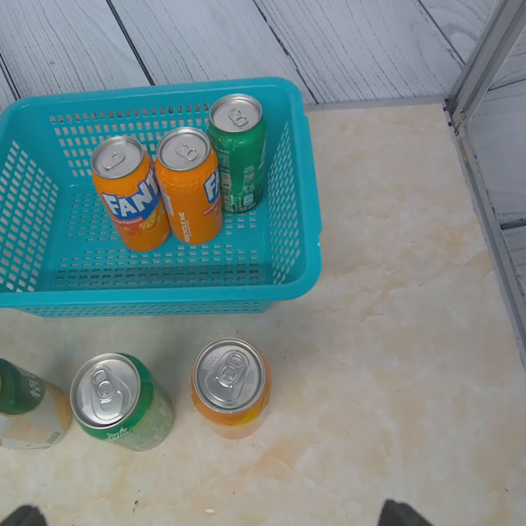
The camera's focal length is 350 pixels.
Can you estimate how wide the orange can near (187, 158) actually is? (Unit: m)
Approx. 0.060 metres

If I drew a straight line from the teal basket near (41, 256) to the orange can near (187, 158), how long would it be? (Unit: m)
Approx. 0.225 metres

